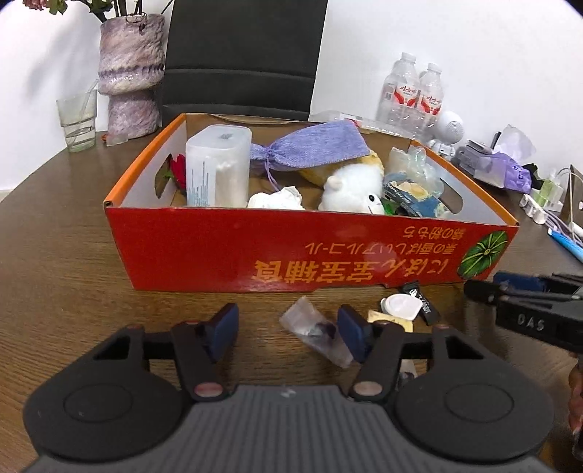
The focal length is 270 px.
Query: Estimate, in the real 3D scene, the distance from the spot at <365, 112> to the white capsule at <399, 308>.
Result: 513 millimeters.
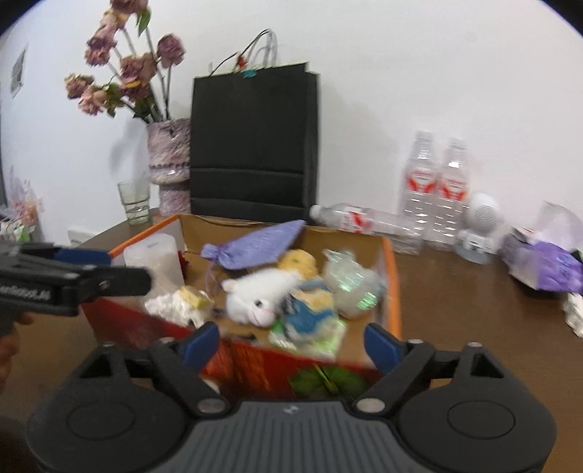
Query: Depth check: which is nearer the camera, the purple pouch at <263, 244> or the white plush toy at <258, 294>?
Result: The white plush toy.
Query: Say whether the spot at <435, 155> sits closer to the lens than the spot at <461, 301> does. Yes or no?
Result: No.
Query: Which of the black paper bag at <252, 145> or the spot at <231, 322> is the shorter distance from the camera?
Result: The spot at <231, 322>.
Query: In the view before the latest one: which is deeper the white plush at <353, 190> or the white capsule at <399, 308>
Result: The white plush.
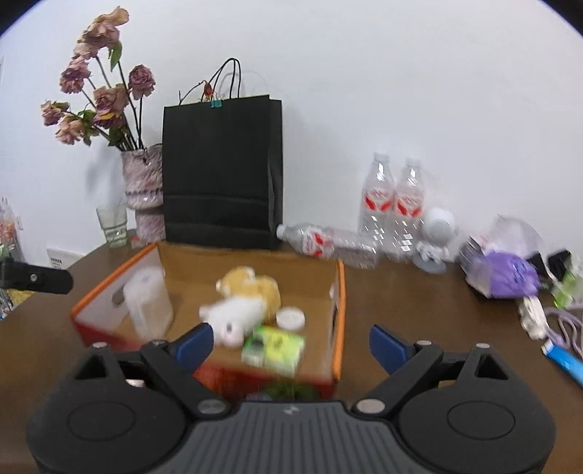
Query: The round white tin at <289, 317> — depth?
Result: 381 millimeters.
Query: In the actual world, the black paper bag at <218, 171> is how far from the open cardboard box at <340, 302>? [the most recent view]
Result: 362 millimeters.
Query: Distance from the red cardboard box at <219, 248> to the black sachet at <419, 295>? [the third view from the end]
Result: 156 millimeters.
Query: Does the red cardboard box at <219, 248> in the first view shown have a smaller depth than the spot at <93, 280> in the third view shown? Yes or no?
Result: Yes.
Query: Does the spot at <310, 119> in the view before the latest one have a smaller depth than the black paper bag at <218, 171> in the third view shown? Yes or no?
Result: Yes.
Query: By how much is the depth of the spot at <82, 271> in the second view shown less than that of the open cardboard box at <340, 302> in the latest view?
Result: 187 millimeters.
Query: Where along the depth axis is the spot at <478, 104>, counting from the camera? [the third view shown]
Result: 415 millimeters.
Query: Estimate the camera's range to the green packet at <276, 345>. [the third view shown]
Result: 313 millimeters.
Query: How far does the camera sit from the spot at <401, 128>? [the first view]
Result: 523 millimeters.
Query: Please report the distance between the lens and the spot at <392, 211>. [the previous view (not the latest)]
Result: 551 millimeters.
